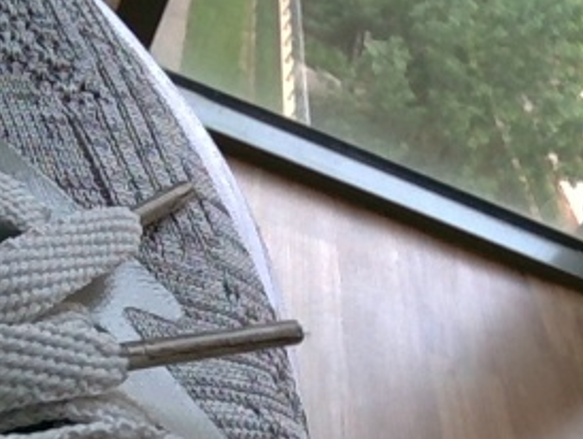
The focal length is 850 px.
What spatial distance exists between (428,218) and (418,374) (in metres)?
0.237

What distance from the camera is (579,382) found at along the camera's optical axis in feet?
3.365

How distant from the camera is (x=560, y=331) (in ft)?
3.554

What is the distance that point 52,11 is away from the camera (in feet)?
0.403

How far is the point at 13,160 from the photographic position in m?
0.102

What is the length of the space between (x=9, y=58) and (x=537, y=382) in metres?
0.953

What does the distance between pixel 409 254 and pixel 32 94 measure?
945mm

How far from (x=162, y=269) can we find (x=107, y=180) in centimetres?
1.5

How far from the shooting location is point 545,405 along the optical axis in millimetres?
961

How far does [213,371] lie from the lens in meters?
0.093

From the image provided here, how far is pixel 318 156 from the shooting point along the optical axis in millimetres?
1033

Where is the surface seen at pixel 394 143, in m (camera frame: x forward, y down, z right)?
(1.072, -0.091, 0.127)

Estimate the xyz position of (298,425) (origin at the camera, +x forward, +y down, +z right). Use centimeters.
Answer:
(9.7, 2.4, 0.1)

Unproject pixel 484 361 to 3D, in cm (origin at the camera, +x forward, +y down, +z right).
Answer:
(96.5, 16.3, 22.0)

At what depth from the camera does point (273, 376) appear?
0.327 ft

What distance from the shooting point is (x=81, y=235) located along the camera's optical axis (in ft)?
0.287
